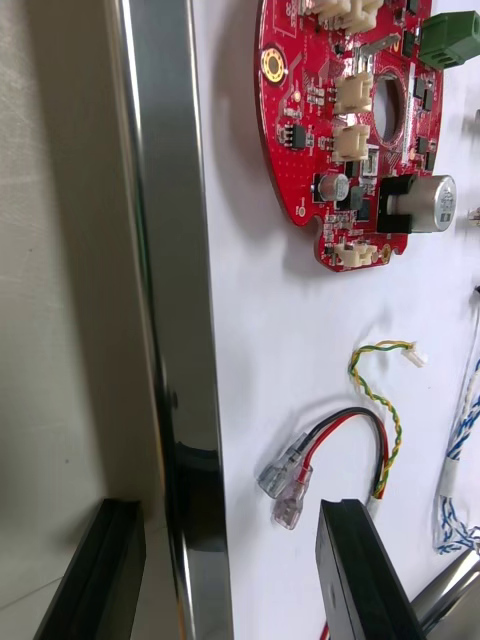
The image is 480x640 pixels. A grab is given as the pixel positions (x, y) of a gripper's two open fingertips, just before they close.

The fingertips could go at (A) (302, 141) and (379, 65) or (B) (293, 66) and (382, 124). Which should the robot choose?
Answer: B

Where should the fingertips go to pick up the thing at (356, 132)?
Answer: [[315, 116], [369, 117]]

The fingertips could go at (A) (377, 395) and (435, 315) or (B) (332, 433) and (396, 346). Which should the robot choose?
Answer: A

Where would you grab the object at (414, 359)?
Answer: [[385, 383], [427, 326]]

